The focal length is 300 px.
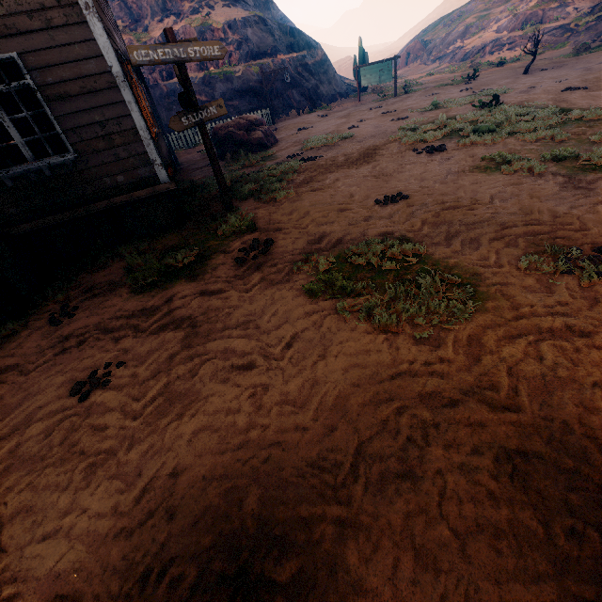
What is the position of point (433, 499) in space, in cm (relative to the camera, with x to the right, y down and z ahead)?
(81, 122, 185)

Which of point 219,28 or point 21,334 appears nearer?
point 21,334

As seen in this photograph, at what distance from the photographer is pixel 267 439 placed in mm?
2357

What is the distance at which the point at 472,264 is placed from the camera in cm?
373

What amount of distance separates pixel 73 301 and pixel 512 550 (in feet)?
19.8

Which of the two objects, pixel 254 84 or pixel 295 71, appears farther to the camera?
pixel 295 71

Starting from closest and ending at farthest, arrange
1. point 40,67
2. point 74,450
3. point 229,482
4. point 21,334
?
1. point 229,482
2. point 74,450
3. point 21,334
4. point 40,67

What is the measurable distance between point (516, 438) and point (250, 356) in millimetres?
2269

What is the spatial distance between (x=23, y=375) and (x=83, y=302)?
62.9 inches

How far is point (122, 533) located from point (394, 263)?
3.74 metres

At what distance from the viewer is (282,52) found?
24.1 m

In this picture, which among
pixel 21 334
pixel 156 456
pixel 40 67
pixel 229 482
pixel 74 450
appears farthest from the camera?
pixel 40 67

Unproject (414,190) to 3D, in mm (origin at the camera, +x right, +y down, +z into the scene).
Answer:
(2304, -2246, 6117)

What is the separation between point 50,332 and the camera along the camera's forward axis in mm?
4359

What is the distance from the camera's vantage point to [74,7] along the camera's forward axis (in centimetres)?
465

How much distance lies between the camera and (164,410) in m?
2.79

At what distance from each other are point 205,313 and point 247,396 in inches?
62.7

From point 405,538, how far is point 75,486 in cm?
243

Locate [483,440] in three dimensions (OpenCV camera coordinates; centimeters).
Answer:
(126, 96, 207)

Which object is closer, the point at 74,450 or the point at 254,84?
the point at 74,450

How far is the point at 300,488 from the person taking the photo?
2039 millimetres

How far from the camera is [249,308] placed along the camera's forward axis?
3822 mm

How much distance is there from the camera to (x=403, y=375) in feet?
8.64
